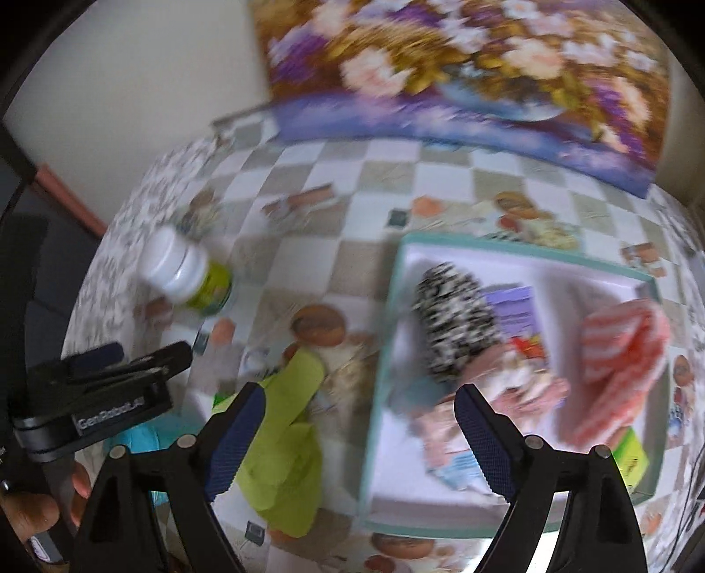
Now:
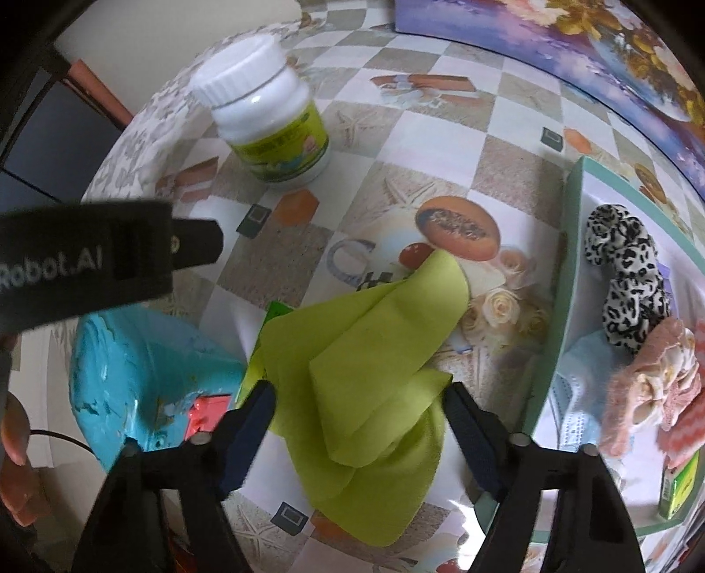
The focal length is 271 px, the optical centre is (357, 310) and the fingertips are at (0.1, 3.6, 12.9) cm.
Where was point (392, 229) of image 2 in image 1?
[278, 337]
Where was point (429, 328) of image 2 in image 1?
[295, 400]
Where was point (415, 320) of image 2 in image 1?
[288, 396]
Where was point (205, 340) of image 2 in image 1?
[184, 422]
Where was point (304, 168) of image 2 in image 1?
[221, 305]
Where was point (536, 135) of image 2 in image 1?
[382, 221]
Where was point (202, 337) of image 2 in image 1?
[182, 421]
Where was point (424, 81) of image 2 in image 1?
[298, 200]
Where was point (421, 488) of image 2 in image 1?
[315, 497]
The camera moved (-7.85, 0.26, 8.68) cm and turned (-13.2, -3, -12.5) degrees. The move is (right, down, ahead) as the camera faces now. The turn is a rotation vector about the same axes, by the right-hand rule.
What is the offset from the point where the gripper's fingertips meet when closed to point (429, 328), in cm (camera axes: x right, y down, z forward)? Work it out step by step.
Match in image 1: (295, 400)
Lens distortion: small
Corrected for the turn = (295, 400) rotated by (13.2, 3, 12.5) degrees = (302, 321)
Parallax in x = 302 - 429 = -127 px
Pixels from centre = 302 - 357 = -55 px
Depth = (focal length * move right - pixels from centre * move ahead) / parallax = (271 * (-7.85) - (-55) * 8.68) / (-127) = (-2127.35 - (-477.4)) / (-127) = -1649.95 / (-127) = 13.0 cm
Right of the camera ~ 3.6 cm
Down from the camera ~ 0.9 cm
From the fingertips = (right, down, depth) - fingertips = (3.6, 0.9, 13.0) - (0.1, 3.6, 12.9) = (3.5, -2.7, 0.1) cm
Between the fingers? no
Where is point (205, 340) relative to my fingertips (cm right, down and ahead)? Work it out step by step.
Match in image 1: (184, 422)
Lens distortion: too large to triangulate
Depth ~ 14.0 cm
Right of the camera ~ -8.9 cm
Down from the camera ~ 1.7 cm
From the fingertips = (right, down, depth) - fingertips = (-8.9, 1.7, 14.0) - (0.1, 3.6, 12.9) = (-9.0, -1.9, 1.1) cm
Between the fingers? no
